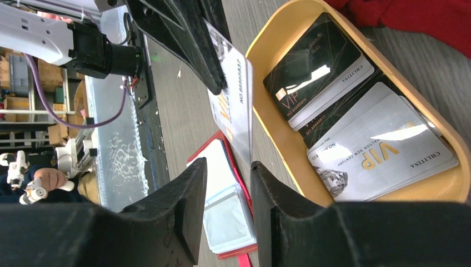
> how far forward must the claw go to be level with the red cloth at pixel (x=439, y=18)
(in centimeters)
7.1 centimeters
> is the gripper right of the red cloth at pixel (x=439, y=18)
nope
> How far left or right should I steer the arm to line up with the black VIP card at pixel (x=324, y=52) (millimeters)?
right: 81 millimeters
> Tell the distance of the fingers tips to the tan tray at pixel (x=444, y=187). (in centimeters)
14.1 centimeters
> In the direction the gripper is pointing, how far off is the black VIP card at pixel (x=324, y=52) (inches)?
4.0 inches
